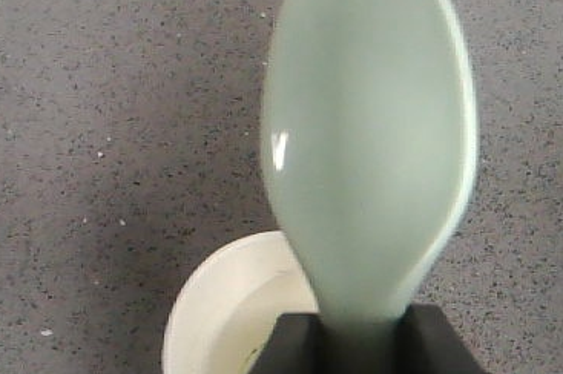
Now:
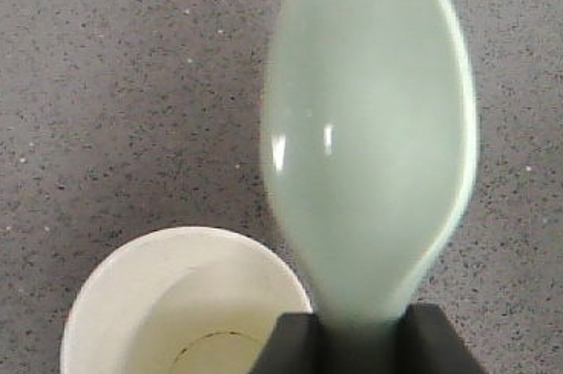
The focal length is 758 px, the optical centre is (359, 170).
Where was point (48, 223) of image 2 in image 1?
[123, 217]
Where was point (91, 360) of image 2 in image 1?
[186, 358]
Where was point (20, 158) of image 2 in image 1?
[98, 152]
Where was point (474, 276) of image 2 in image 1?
[543, 293]
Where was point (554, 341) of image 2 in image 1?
out of view
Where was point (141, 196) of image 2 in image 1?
[215, 196]
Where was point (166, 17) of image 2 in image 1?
[242, 19]
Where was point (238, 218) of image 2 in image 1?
hidden
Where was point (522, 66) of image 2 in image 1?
out of view
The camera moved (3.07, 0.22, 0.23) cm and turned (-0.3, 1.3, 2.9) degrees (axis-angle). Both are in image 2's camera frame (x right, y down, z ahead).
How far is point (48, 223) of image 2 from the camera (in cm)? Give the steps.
Match in image 1: (123, 217)
Lens distortion: small
With the camera's turn undone = (123, 217) rotated by (0.3, -1.3, -2.9) degrees = (107, 226)
Disparity in x = 107 − 48 = 59 px
Pixels from centre = 107 − 359 = -252 px
Depth = (focal length × move right − pixels from centre × move ahead) / disparity = (758 × 3.07 − (-252) × 0.23) / 59 = (2327.06 − (-57.96)) / 59 = 2385.02 / 59 = 40.4 cm
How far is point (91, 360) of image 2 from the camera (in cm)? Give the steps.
Match in image 1: (186, 358)
Lens distortion: small
With the camera's turn undone = (186, 358) rotated by (0.3, -1.3, -2.9) degrees = (178, 364)
Disparity in x = 178 − 91 = 87 px
Pixels from centre = 178 − 359 = -181 px
Depth = (focal length × move right − pixels from centre × move ahead) / disparity = (758 × 3.07 − (-181) × 0.23) / 87 = (2327.06 − (-41.63)) / 87 = 2368.69 / 87 = 27.2 cm
